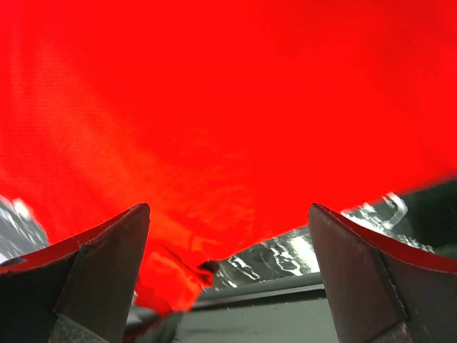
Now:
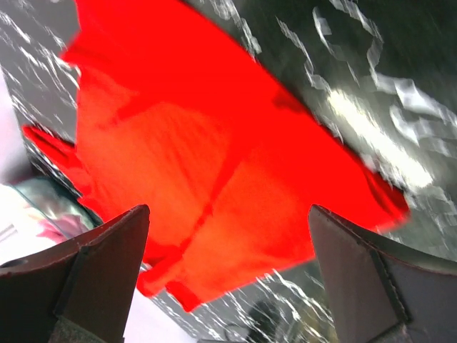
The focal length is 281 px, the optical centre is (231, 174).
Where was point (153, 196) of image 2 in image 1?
[22, 65]
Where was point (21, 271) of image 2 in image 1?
on the gripper
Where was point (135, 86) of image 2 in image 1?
out of view
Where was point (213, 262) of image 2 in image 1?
[113, 176]
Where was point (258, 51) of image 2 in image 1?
out of view
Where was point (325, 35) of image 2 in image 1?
out of view
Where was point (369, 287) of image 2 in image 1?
on the gripper
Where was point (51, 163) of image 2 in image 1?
out of view
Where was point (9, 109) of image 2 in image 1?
out of view
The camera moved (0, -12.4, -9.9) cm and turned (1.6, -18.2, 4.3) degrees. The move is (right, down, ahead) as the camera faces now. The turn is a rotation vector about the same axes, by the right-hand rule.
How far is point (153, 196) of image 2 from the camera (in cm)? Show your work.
Match in image 1: (22, 65)
Lens distortion: small
With the camera's turn undone = (22, 65) rotated by (-1.6, 18.2, -4.3) degrees = (133, 100)
Parallax in y = 100 - 196 = -96 px
Pixels from centre = 100 - 174 = -74 px
Depth = (focal length * move down - pixels from centre * move ahead) / parallax = (281 * (-12.4) - (-74) * (-9.9)) / (-96) = (-3484.4 - 732.6) / (-96) = -4217 / (-96) = 43.9 cm
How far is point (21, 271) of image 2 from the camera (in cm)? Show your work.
Match in image 1: it moves with the camera, so can't triangulate
Depth ≈ 6.5 cm
